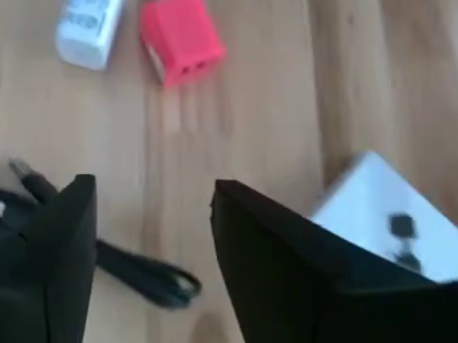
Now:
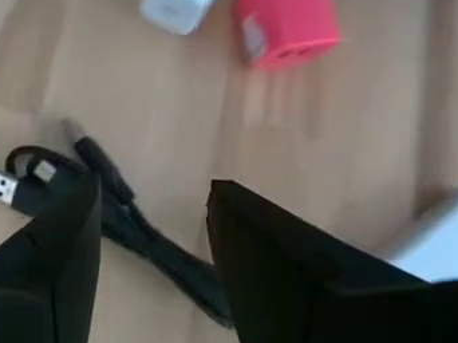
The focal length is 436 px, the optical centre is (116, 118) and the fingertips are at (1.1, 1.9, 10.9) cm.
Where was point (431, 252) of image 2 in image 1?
[340, 210]
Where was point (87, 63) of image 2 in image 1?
[24, 110]
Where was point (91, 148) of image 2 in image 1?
[37, 181]
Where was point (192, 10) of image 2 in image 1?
[95, 51]
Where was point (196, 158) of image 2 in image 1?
[128, 171]
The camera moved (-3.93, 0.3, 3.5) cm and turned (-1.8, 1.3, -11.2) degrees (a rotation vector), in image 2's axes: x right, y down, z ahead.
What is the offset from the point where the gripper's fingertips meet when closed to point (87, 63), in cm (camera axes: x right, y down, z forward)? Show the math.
Same point in image 1: (24, 110)
Lens distortion: small
Without the rotation = (24, 110) rotated by (1.8, -1.3, 11.2) degrees = (18, 77)
Disparity in x = 18 - 87 = -69 px
Pixels from centre = 18 - 116 = -98 px
Depth = (focal length × move right - pixels from centre × move ahead) / disparity = (436 × (-3.93) - (-98) × 3.5) / (-69) = (-1713.48 - (-343)) / (-69) = -1370.48 / (-69) = 19.9 cm
Right of the camera = (x - centre x) × depth / focal length = (87 - 116) × 19.9 / 436 = -1.3 cm
Down from the camera = (y - centre y) × depth / focal length = (63 - 118) × 19.9 / 436 = -2.5 cm
From the fingertips = (right, down, depth) - fingertips = (-1.3, -2.5, 19.9) - (1.1, 1.9, 10.9) = (-2.4, -4.4, 9.0) cm
Would the fingertips close on that exact spot? no
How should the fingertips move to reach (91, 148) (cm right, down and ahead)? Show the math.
Same point in image 1: (37, 181)
Lens distortion: small
Without the rotation = (37, 181) rotated by (1.8, -1.3, 11.2) degrees = (18, 150)
Disparity in x = 18 - 91 = -73 px
Pixels from centre = 18 - 116 = -98 px
Depth = (focal length × move right - pixels from centre × move ahead) / disparity = (436 × (-3.93) - (-98) × 3.5) / (-73) = (-1713.48 - (-343)) / (-73) = -1370.48 / (-73) = 18.8 cm
Right of the camera = (x - centre x) × depth / focal length = (91 - 116) × 18.8 / 436 = -1.1 cm
Down from the camera = (y - centre y) × depth / focal length = (148 - 118) × 18.8 / 436 = 1.3 cm
From the fingertips = (right, down, depth) - fingertips = (-1.1, 1.3, 18.8) - (1.1, 1.9, 10.9) = (-2.2, -0.6, 7.9) cm
Would the fingertips close on that exact spot? no
